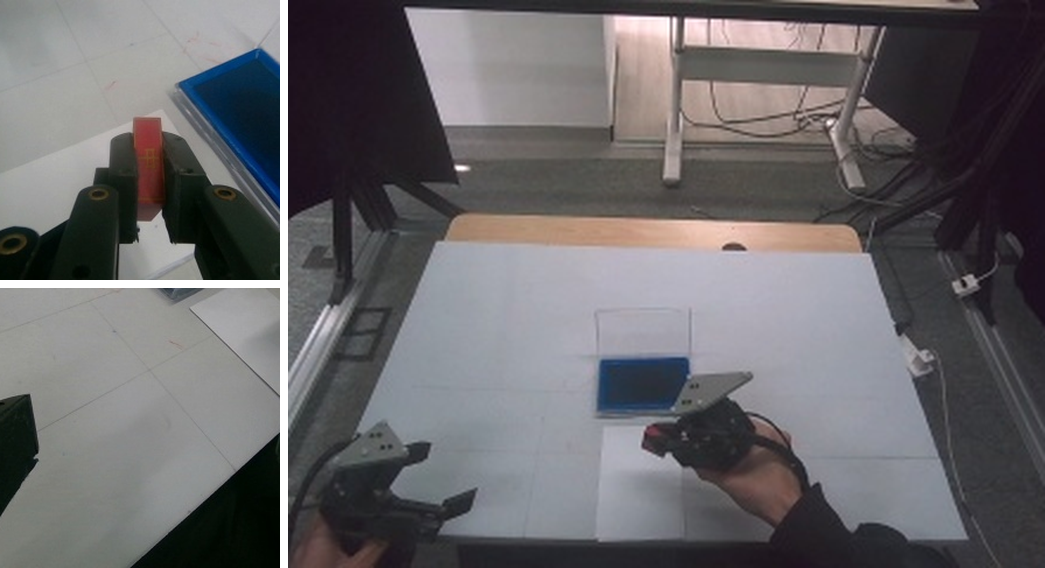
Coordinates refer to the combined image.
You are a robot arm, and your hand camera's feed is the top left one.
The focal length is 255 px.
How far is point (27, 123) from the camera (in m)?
0.217
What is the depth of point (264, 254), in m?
0.050
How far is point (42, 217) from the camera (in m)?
0.175
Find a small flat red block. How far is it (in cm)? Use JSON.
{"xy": [147, 167], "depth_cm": 9.0}
